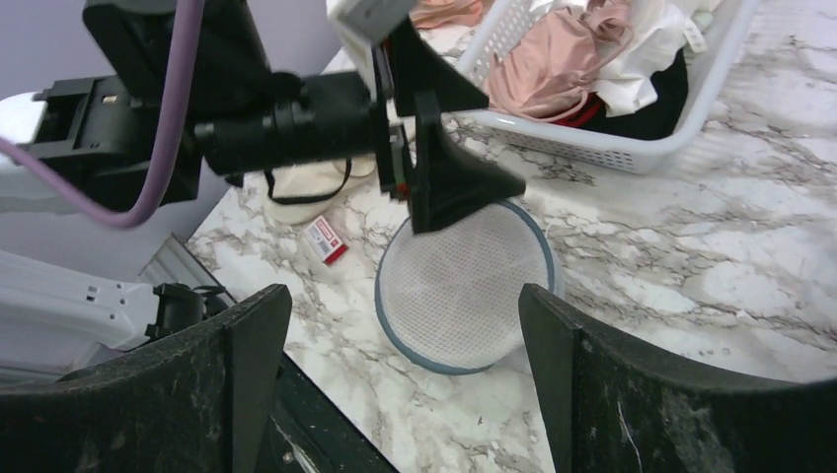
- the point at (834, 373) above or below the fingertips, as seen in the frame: below
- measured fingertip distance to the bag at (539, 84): 40.3 cm
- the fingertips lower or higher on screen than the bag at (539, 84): lower
